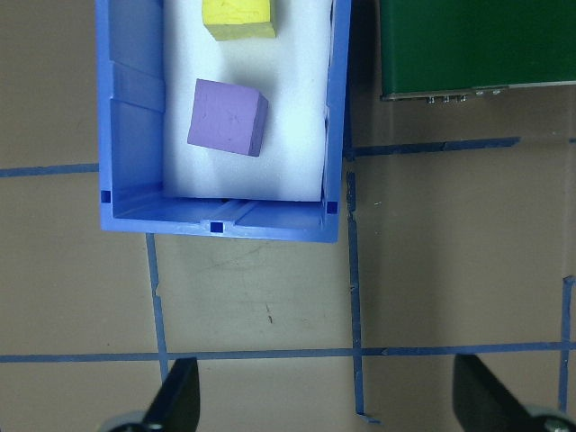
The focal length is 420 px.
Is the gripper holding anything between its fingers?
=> No, there is nothing between the gripper's fingers.
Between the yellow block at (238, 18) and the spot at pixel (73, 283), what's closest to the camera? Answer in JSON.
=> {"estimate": "yellow block at (238, 18)"}
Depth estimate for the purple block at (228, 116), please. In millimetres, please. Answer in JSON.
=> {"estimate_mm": 378}
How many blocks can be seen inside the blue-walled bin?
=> Two blocks
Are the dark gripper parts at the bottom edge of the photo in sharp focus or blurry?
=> The dark gripper parts at the bottom edge look blurry.
